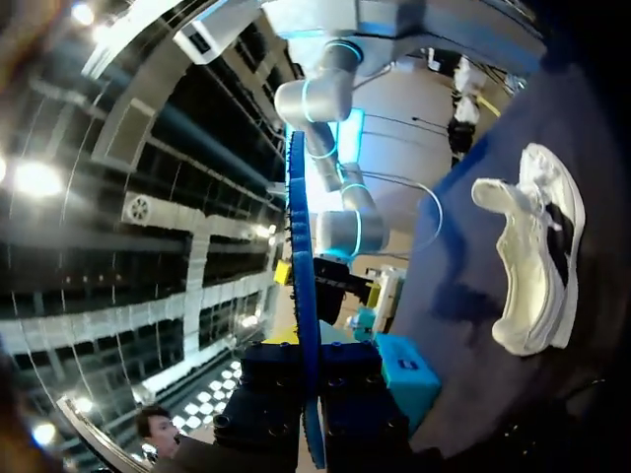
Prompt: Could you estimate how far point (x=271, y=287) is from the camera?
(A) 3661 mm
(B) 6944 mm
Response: (B) 6944 mm

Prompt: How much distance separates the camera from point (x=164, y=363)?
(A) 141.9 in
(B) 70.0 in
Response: (A) 141.9 in

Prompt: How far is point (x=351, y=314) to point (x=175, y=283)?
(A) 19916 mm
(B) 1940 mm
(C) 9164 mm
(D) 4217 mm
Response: (D) 4217 mm

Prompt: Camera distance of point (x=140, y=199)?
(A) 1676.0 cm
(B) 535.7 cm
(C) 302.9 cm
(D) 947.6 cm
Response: (C) 302.9 cm

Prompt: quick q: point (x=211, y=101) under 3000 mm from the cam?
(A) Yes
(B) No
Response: (B) No

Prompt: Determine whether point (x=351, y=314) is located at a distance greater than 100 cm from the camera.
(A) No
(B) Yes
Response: (B) Yes

